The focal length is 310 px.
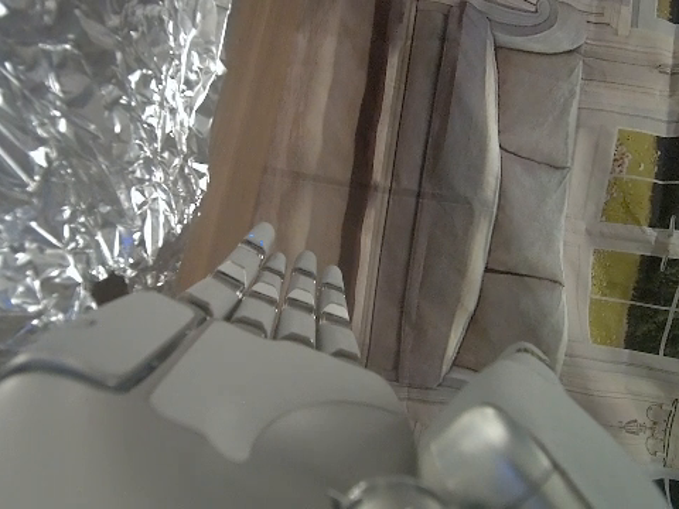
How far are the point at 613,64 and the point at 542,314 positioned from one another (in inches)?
16.85

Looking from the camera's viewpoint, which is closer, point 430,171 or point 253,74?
point 253,74

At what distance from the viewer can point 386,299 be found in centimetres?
52.7

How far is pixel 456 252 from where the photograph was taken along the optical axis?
52.8cm

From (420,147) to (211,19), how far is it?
0.419m

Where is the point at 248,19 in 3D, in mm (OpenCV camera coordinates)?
(-92, -216, 315)

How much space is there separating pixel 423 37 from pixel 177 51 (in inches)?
19.77

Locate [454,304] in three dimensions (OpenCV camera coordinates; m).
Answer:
(0.188, 0.078, 0.530)

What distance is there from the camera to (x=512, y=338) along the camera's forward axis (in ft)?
1.740

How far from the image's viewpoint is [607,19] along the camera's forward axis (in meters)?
0.592

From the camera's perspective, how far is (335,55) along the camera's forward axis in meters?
0.547

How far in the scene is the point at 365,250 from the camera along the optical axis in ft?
1.735

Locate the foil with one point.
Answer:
[3, 184]

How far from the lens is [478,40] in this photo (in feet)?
1.783

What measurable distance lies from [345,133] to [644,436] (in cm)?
69.7

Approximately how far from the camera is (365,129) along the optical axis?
1.771ft

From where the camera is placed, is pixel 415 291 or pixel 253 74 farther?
pixel 415 291

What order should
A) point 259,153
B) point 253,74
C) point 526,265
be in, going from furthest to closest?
1. point 526,265
2. point 259,153
3. point 253,74
